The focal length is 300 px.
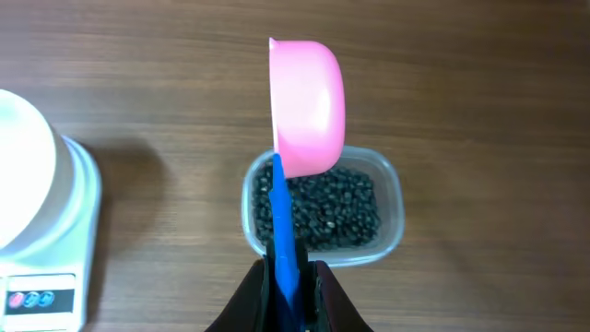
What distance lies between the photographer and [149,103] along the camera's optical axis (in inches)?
15.51

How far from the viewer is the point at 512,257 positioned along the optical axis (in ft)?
1.212

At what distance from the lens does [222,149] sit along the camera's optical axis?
0.383 meters

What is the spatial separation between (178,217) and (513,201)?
1.412 feet

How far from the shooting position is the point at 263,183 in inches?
11.80

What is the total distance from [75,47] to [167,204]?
0.263 metres

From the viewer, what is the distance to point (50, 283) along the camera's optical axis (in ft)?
1.003

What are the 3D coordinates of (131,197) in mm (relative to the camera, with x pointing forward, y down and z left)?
(358, 39, 193)

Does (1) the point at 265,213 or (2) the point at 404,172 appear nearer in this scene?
(1) the point at 265,213

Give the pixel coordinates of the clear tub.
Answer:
[393, 217]

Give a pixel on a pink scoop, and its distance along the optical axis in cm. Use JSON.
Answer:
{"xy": [309, 106], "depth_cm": 12.9}

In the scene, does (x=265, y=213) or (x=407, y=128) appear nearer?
(x=265, y=213)

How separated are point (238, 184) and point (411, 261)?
9.08 inches

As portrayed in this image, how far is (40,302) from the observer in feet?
0.992

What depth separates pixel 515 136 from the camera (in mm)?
419

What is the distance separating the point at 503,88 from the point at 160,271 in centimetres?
53.0

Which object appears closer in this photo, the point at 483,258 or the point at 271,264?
the point at 271,264

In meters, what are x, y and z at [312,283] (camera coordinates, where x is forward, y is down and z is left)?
(0.083, 0.033, -0.006)

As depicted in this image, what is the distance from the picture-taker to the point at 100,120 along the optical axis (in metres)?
0.382
